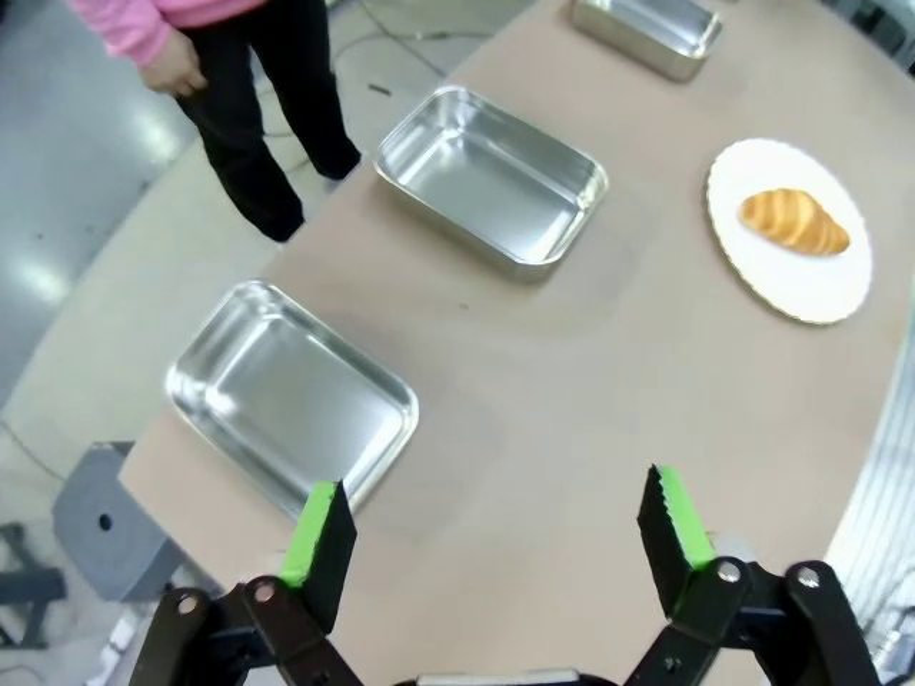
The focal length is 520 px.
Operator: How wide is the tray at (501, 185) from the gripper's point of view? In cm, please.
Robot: 19cm
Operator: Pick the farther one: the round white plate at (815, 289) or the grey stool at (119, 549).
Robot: the grey stool
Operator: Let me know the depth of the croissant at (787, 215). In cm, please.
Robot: 44cm
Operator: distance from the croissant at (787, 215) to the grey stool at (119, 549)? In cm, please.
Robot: 116cm
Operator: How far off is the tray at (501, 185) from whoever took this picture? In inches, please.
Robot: 19in
